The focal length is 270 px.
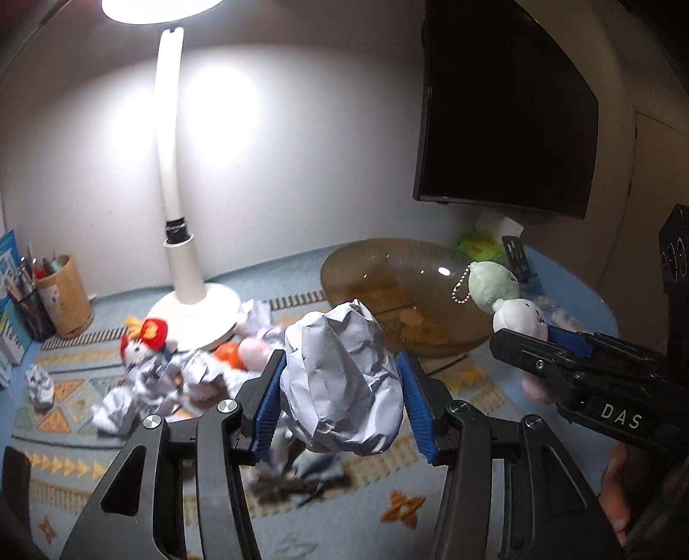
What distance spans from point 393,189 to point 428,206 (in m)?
0.105

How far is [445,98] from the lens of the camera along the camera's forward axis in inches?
12.40

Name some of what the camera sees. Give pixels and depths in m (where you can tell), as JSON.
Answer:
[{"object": "dark monitor", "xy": [508, 108], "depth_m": 0.355}, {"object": "pen holder", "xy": [65, 297]}, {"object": "crumpled white paper ball", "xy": [342, 384], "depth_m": 0.081}, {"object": "brown ribbed bowl", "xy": [401, 297], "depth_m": 0.424}]

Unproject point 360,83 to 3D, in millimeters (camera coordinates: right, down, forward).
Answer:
(32, -355, 361)

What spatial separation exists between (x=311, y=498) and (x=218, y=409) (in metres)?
0.179

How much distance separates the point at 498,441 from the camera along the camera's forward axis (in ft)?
0.200

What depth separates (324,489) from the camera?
186mm

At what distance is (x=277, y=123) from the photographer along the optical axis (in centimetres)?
35.5

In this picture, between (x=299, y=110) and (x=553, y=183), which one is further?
(x=553, y=183)

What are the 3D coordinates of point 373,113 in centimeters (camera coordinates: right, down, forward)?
(5.7, -31.4, 40.1)

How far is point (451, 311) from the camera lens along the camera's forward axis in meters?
0.380

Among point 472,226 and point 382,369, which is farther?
point 472,226

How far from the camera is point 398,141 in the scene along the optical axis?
44.7cm

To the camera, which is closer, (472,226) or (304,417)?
(304,417)

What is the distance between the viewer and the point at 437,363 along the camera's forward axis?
1.059ft

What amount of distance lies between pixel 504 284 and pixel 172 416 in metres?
0.334

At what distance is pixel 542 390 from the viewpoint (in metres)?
0.107

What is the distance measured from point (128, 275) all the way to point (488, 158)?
0.699 metres
